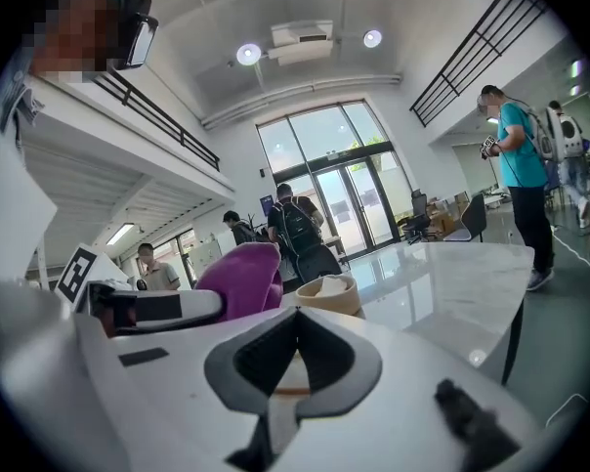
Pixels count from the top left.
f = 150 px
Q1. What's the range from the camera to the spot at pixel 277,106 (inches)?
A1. I'd estimate 129.2 inches.

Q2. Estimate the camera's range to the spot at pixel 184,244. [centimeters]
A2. It's roughly 369.3 centimeters from the lens.

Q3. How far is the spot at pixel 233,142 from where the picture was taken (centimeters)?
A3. Estimated at 342.4 centimeters.

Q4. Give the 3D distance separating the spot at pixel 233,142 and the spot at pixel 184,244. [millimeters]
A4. About 3171 millimeters, straight-line.

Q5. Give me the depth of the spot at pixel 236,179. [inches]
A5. Looks like 133.8 inches.

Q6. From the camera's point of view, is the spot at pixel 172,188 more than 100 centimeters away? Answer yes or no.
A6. yes

